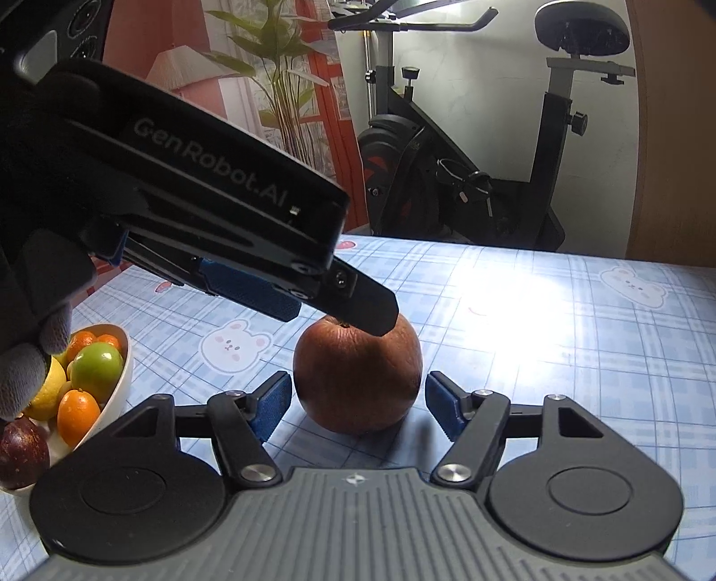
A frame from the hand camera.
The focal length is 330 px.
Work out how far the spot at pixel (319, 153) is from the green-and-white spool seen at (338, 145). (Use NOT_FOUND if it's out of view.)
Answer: NOT_FOUND
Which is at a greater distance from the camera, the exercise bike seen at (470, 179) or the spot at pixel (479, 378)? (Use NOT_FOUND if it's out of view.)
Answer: The exercise bike seen at (470, 179).
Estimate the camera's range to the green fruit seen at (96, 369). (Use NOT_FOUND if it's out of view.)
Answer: 16.9 centimeters.
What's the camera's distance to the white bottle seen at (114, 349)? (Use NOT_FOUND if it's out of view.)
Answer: NOT_FOUND
